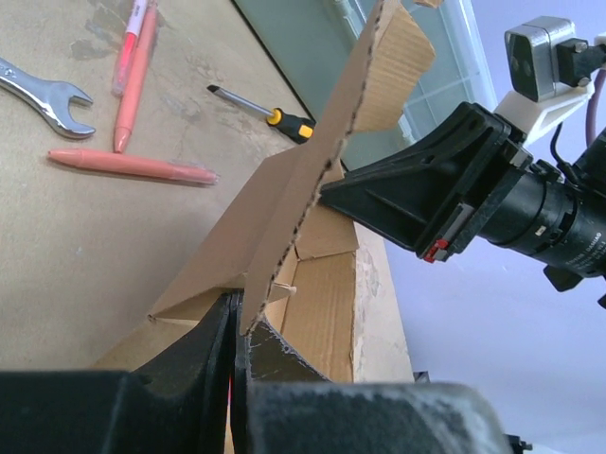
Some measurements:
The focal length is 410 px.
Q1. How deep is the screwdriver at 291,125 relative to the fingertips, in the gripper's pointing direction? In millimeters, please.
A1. 318

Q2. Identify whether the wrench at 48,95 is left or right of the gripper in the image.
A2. left

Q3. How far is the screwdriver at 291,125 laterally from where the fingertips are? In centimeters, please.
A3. right: 4.4

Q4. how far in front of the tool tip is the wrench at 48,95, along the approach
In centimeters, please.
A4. 12.8

